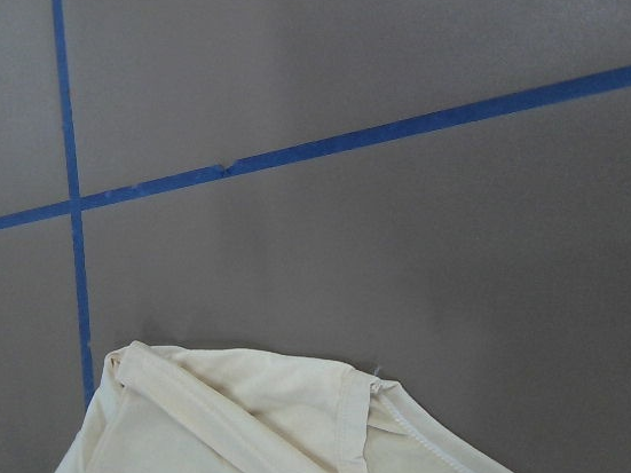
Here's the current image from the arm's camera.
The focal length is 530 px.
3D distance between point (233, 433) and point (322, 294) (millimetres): 102
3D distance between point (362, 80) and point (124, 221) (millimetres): 188
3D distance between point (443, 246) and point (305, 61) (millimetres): 140
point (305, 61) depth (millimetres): 325
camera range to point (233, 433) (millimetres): 320
